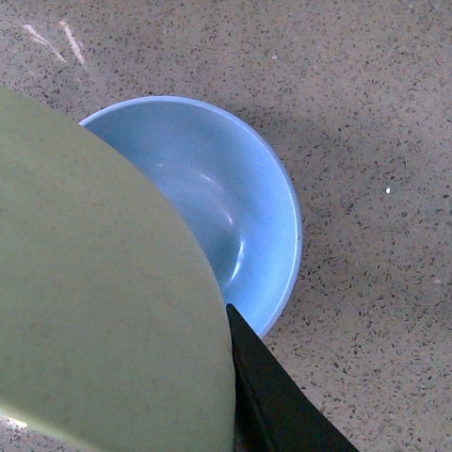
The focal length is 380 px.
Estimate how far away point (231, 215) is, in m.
0.22
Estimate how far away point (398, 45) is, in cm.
22.3
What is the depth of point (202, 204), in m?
0.23
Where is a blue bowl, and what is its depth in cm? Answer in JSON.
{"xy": [215, 169], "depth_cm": 21.3}
